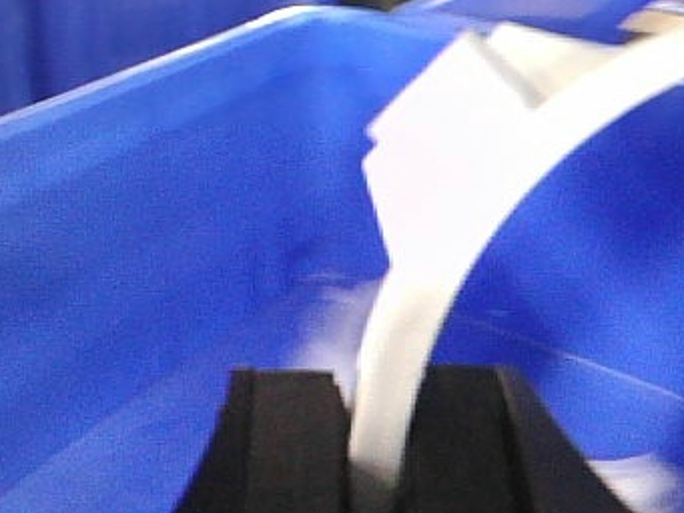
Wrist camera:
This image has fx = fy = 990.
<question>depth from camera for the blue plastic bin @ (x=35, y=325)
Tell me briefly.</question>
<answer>The camera sees the blue plastic bin @ (x=35, y=325) at a depth of 41.2 cm.</answer>
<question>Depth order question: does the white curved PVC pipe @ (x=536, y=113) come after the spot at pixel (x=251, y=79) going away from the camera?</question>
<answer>nope</answer>
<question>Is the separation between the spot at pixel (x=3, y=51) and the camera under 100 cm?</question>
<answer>yep</answer>
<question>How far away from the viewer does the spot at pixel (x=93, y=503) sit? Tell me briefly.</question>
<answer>Along the camera's viewing axis, the spot at pixel (x=93, y=503) is 42.8 cm out.</answer>
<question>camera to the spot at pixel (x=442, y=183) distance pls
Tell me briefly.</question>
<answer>The spot at pixel (x=442, y=183) appears at a camera distance of 12.4 cm.</answer>
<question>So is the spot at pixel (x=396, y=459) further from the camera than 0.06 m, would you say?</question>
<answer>yep</answer>
